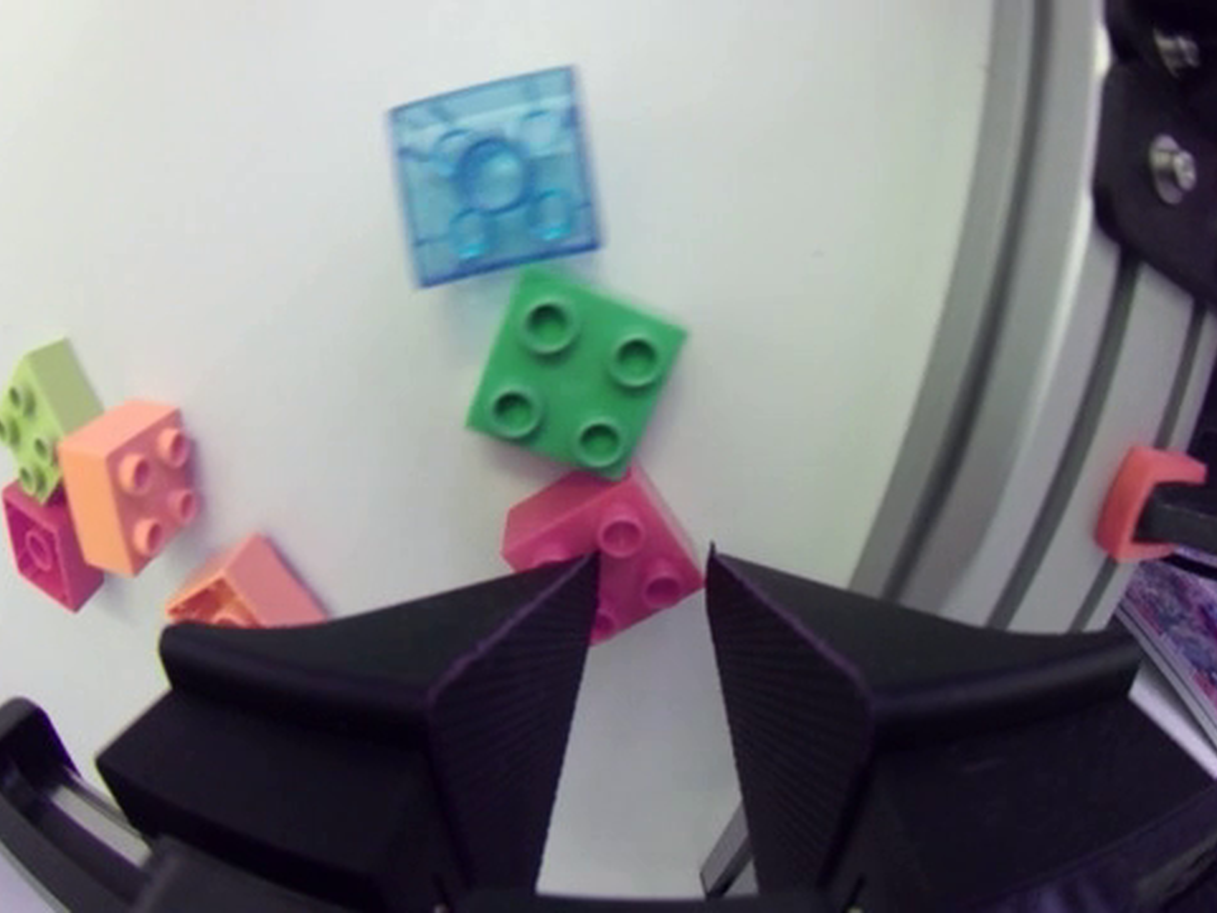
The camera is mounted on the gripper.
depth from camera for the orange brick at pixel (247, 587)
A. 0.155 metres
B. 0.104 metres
B

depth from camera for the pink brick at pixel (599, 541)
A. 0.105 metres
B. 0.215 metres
A

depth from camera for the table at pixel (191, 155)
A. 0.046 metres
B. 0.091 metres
B

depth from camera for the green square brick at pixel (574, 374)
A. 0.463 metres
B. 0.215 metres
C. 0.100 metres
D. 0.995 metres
C

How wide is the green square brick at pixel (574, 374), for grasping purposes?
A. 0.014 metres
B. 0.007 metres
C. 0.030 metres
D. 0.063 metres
C

